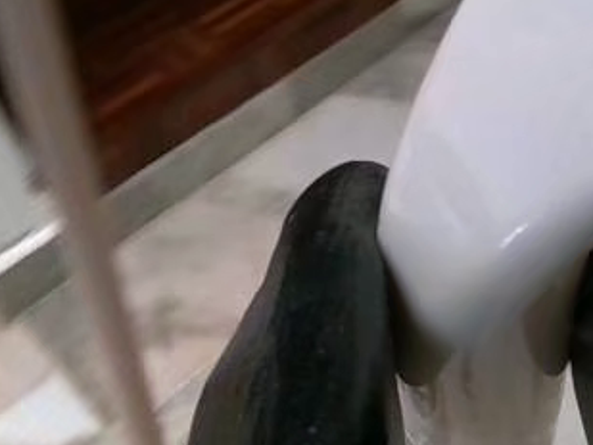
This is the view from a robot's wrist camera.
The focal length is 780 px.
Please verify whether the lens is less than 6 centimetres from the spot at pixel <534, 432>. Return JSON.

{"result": false}

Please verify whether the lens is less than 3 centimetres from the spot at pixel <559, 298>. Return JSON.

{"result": false}

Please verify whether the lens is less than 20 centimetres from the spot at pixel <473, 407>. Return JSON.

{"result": true}

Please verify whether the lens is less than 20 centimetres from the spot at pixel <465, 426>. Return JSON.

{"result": true}

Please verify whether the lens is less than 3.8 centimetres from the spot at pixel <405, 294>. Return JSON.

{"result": false}

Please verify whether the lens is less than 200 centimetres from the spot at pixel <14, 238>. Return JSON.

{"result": true}

